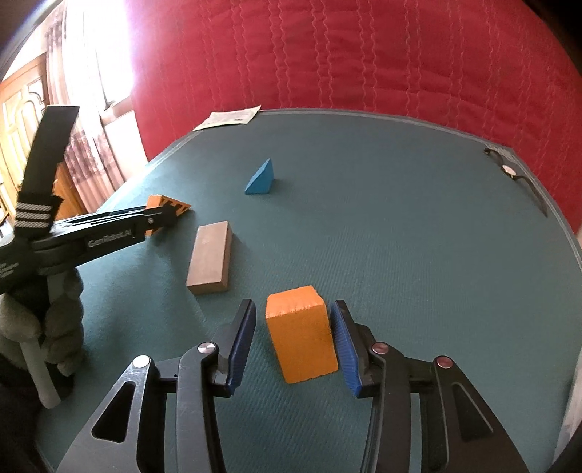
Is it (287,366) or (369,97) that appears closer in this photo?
(287,366)

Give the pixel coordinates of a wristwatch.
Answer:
[509, 171]

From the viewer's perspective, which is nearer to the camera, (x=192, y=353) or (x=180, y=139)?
(x=192, y=353)

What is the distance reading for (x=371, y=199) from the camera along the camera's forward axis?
0.200m

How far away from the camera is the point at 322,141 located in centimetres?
30.0

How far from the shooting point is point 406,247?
15.8 cm

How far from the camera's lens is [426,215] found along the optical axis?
178 millimetres

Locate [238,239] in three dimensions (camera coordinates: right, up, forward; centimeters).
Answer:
(-4.4, 0.6, 18.3)

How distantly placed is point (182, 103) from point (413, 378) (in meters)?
0.773

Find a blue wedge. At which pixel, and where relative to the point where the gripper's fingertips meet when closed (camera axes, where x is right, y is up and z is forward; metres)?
[261,178], offset (-0.030, 0.102, 0.081)

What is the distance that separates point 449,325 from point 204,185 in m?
0.280

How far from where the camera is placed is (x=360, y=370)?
68 millimetres

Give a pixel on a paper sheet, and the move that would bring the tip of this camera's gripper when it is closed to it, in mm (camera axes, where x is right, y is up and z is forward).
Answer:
(229, 117), offset (-142, 331, 309)

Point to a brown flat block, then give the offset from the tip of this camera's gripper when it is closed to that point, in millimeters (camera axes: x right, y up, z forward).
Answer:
(212,257), offset (-57, 29, 24)

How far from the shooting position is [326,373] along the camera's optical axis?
0.105 meters

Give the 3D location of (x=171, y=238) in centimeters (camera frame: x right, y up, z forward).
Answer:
(-11.4, 0.8, 19.4)

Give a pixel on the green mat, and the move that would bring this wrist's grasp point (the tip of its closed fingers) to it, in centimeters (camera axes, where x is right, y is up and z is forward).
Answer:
(418,237), offset (10.3, 4.5, 3.4)

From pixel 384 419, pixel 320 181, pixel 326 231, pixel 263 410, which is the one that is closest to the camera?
pixel 384 419

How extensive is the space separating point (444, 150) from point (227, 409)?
404mm

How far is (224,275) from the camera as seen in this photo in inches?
5.82

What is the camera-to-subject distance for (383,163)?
24.5 cm

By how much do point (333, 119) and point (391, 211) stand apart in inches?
10.89
